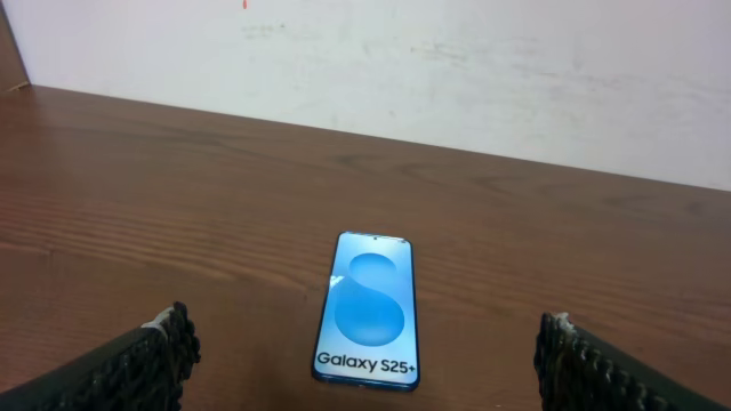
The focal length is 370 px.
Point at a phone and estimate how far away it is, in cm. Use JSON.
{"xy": [367, 346], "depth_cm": 26.7}
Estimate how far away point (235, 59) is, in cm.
55.2
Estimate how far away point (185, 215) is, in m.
0.374
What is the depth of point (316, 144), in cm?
55.3
